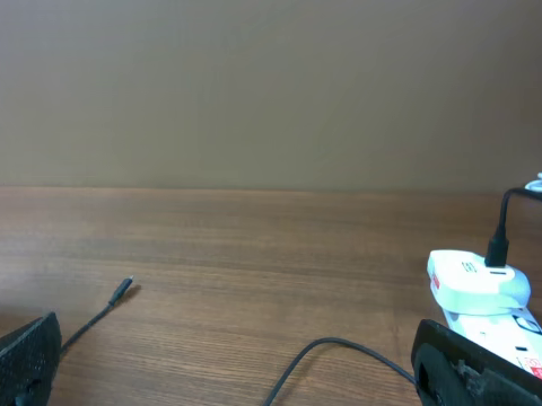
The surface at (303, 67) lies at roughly 0.546 metres from the camera.
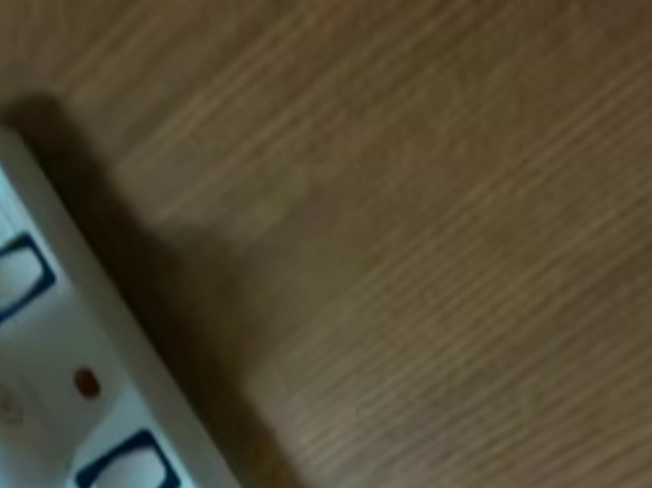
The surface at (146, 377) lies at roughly 0.186 metres from the camera.
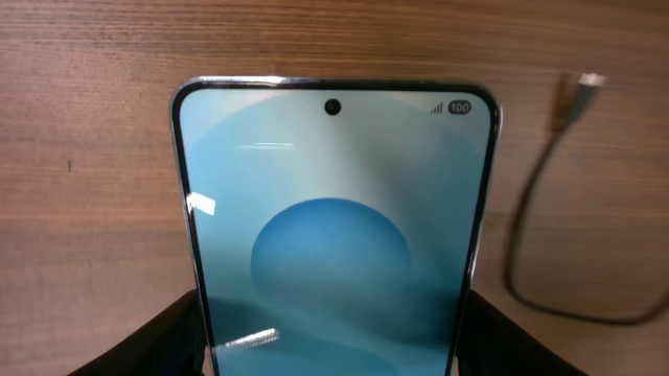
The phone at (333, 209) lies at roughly 0.078 metres from the camera.
